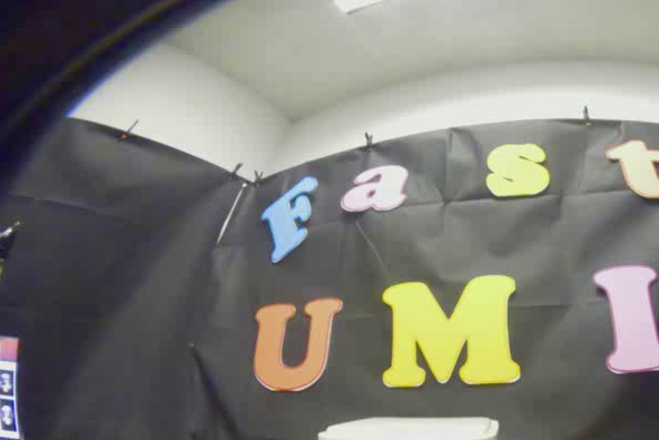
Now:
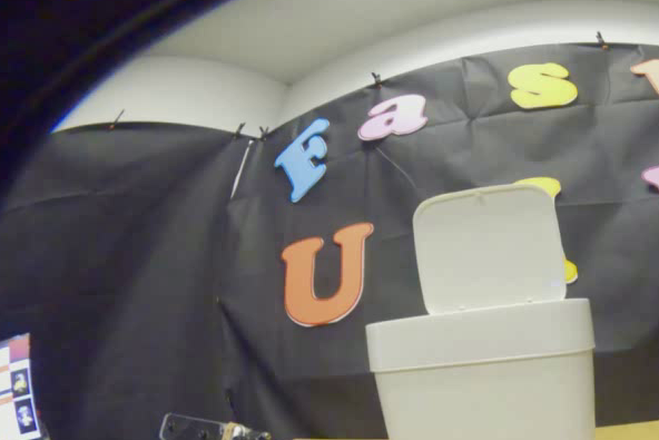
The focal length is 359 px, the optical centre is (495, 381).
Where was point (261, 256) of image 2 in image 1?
[237, 311]
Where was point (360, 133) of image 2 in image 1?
[342, 201]
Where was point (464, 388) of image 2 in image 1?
out of view
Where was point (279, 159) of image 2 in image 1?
[267, 213]
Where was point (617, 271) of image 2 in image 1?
[556, 373]
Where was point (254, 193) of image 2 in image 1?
[239, 243]
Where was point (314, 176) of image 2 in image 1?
[295, 239]
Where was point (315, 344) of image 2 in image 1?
[277, 406]
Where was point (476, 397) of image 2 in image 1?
out of view
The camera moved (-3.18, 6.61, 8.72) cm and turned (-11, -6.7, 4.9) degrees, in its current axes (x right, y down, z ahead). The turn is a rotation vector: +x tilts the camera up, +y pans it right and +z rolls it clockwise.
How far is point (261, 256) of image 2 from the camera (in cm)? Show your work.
Same point in image 1: (237, 311)
Lens distortion: too large to triangulate
Estimated depth: about 86.5 cm
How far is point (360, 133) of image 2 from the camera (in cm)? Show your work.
Same point in image 1: (342, 201)
Lens distortion: too large to triangulate
Estimated depth: about 77.4 cm
